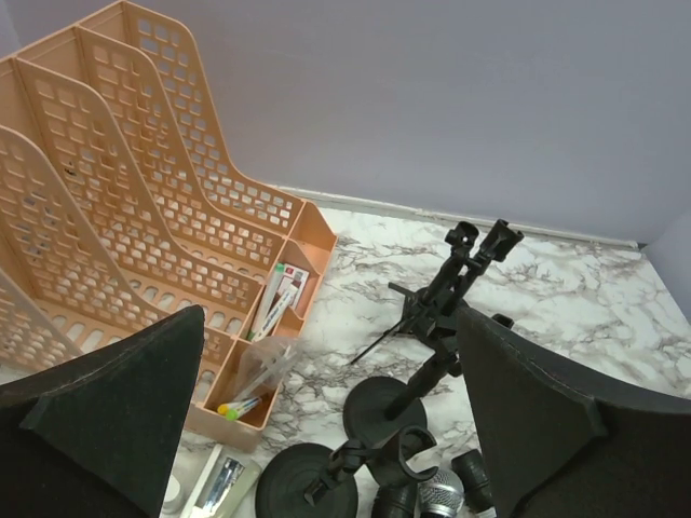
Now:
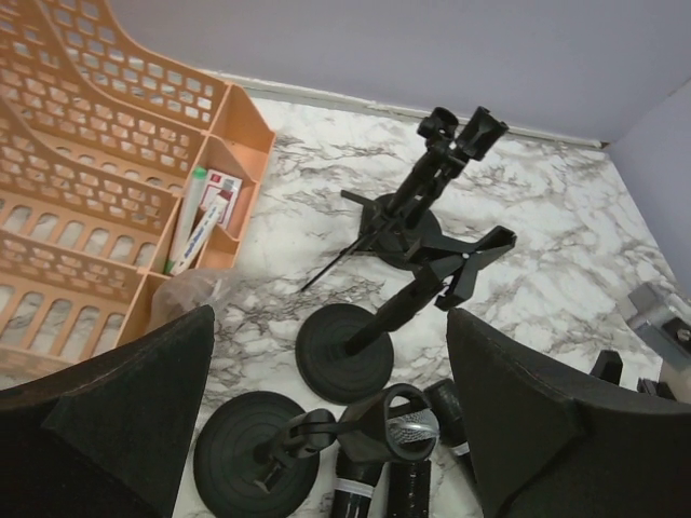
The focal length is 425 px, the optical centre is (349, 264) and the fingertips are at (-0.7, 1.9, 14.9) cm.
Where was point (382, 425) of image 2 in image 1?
[397, 450]
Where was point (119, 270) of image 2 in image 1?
[217, 335]
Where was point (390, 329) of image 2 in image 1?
[419, 396]
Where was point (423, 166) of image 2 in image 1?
[449, 267]
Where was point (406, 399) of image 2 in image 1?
[419, 438]
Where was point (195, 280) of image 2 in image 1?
[273, 343]
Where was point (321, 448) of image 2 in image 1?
[355, 468]
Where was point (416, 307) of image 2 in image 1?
[437, 375]
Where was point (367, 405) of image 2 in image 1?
[388, 437]
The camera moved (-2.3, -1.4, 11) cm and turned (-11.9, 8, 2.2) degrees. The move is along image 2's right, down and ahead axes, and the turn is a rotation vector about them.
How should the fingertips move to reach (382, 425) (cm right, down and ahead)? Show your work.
Match in image 1: (397, 450)
Lens distortion: small
With the camera's turn undone = (397, 450) rotated by (11.9, -8, -2.2) degrees = (341, 351)
Disparity in y = 351 - 425 = -74 px
Pixels from centre = 351 - 264 = 87 px
Depth = (focal length * move down - pixels from centre * move ahead) / disparity = (425 * (-1.4) - 87 * 11) / (-74) = (-595 - 957) / (-74) = -1552 / (-74) = 21.0 cm
Right of the camera = (x - centre x) * depth / focal length = (382 - 349) * 21.0 / 425 = 1.6 cm
Down from the camera = (y - centre y) * depth / focal length = (425 - 264) * 21.0 / 425 = 8.0 cm
Offset = (right, down, depth) - fingertips = (1.6, 8.0, 21.0) - (-0.7, 1.9, 14.9) = (2.3, 6.1, 6.1) cm
Would the fingertips close on that exact spot? no
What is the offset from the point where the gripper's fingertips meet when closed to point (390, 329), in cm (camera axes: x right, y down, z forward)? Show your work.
Match in image 1: (419, 396)
Lens distortion: small
With the camera's turn undone = (419, 396) rotated by (11.9, -8, -2.2) degrees = (360, 301)
Disparity in x = 360 - 390 = -30 px
Pixels from centre = 360 - 349 = 11 px
Depth = (focal length * move right - pixels from centre * move ahead) / disparity = (425 * (-2.3) - 11 * 11) / (-30) = (-977.5 - 121) / (-30) = -1098.5 / (-30) = 36.6 cm
Right of the camera = (x - centre x) * depth / focal length = (390 - 349) * 36.6 / 425 = 3.5 cm
Down from the camera = (y - centre y) * depth / focal length = (329 - 264) * 36.6 / 425 = 5.6 cm
Offset = (right, down, depth) - fingertips = (3.5, 5.6, 36.6) - (-0.7, 1.9, 14.9) = (4.2, 3.7, 21.7) cm
Would the fingertips close on that exact spot? no
